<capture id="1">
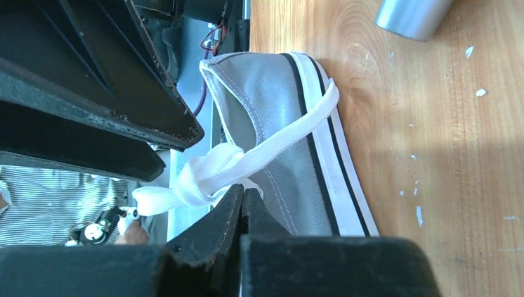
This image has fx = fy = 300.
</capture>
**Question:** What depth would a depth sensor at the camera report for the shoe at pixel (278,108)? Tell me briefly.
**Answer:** About 19.1cm.

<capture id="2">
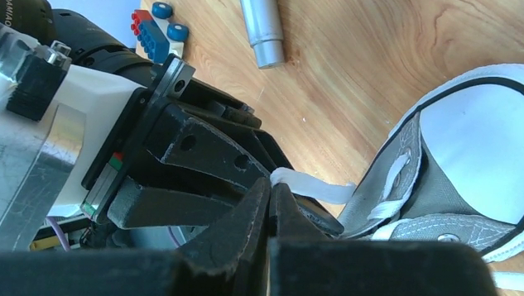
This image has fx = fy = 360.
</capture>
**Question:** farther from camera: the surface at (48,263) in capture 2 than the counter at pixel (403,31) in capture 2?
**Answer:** No.

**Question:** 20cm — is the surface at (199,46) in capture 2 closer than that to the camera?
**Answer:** No.

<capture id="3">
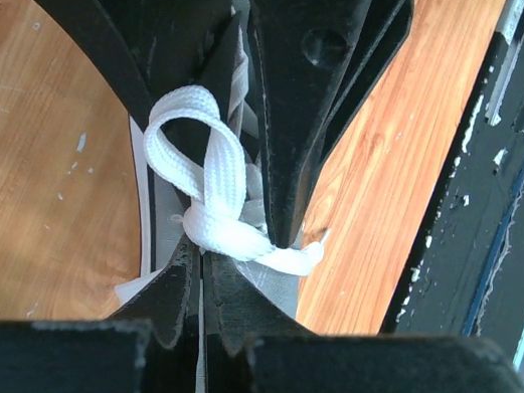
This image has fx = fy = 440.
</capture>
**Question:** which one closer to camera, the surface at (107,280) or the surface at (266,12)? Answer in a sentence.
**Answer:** It looks like the surface at (266,12) is nearer.

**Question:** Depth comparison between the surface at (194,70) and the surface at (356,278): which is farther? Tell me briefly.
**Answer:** the surface at (356,278)

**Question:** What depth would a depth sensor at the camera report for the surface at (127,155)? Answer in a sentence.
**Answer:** Its depth is about 20.2cm.

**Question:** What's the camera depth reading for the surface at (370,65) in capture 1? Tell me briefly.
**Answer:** 16.9cm.

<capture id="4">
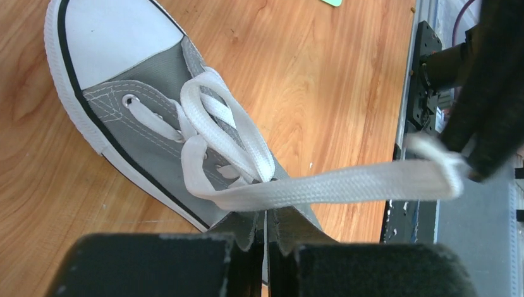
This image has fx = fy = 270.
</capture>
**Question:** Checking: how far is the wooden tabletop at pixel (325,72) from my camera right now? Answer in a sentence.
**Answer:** The depth is 31.5cm.

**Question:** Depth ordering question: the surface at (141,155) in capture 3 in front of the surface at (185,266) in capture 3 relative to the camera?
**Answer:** No.

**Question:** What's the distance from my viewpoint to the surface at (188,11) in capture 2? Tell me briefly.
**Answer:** Roughly 48.2cm.

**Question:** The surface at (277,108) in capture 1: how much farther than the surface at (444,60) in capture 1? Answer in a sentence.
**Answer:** My estimate is 6.1cm.

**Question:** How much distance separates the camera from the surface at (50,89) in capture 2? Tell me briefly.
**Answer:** About 11.2cm from the camera.

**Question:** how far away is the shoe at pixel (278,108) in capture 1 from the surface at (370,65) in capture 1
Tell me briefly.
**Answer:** Roughly 5.9cm in a straight line.

